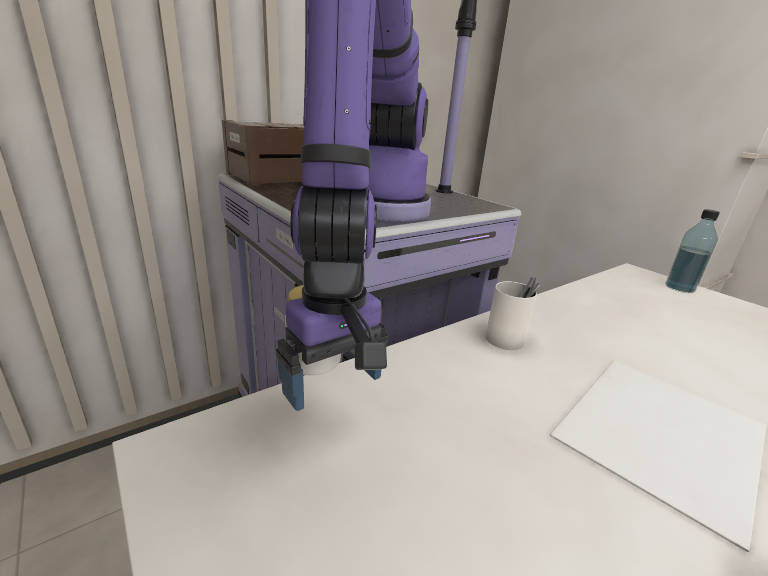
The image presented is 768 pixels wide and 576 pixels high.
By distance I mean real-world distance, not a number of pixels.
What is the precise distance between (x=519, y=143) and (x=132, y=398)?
6.016 feet

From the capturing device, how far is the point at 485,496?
1.521 feet

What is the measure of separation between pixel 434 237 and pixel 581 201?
1.056m

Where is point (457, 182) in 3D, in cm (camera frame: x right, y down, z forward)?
(39.0, -56.0, 210.6)

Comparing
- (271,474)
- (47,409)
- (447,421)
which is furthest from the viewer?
(47,409)

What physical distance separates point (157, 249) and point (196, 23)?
2.134ft

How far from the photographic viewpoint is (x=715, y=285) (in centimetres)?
144.7

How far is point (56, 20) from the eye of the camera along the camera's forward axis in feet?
3.039

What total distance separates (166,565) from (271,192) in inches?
31.61

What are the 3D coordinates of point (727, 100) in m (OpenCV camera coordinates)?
(1.037, -0.566, 1.198)

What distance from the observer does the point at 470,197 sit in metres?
1.109

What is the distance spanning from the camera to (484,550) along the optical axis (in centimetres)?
40.6

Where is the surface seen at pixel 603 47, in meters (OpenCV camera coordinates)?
(0.795, -0.871, 1.438)

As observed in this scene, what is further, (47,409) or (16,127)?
(47,409)

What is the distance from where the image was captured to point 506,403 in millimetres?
616

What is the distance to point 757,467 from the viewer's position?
20.76 inches

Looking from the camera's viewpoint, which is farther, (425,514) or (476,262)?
(476,262)

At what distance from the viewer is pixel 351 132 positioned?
1.151ft

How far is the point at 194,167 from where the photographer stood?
1212mm

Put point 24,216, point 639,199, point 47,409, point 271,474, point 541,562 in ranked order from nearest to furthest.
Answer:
point 541,562 → point 271,474 → point 24,216 → point 47,409 → point 639,199

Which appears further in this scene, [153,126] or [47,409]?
[47,409]

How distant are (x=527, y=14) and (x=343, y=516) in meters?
1.939

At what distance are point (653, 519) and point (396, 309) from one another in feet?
3.591
